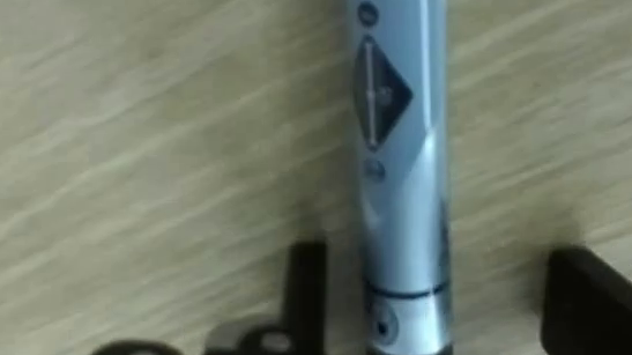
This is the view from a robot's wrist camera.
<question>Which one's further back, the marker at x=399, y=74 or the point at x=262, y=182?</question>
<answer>The point at x=262, y=182 is the farther one.</answer>
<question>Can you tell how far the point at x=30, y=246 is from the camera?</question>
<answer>The depth is 16.6 centimetres.</answer>
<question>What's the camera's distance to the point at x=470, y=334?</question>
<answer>The depth is 17.4 centimetres.</answer>
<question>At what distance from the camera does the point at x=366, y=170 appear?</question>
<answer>Roughly 14.5 centimetres from the viewpoint.</answer>
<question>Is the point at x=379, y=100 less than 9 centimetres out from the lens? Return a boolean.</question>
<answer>False</answer>
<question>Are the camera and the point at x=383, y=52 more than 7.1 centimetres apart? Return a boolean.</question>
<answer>True</answer>
